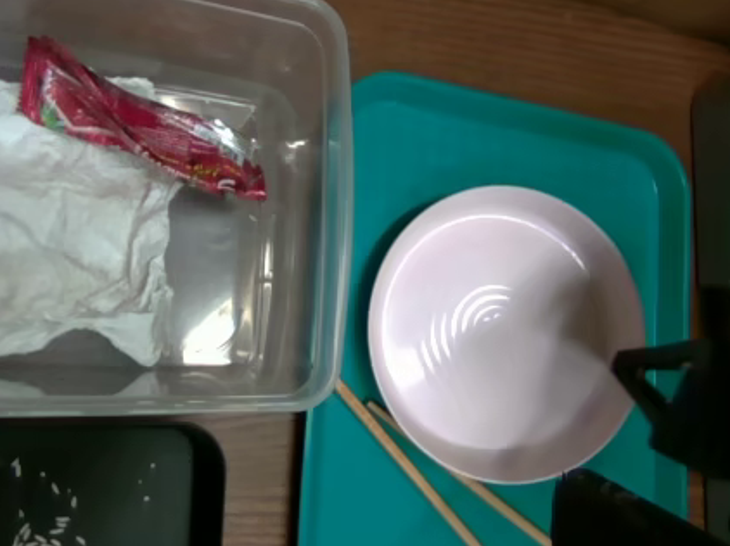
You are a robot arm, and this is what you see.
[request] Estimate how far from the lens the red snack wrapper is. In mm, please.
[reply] Looks like 280 mm.
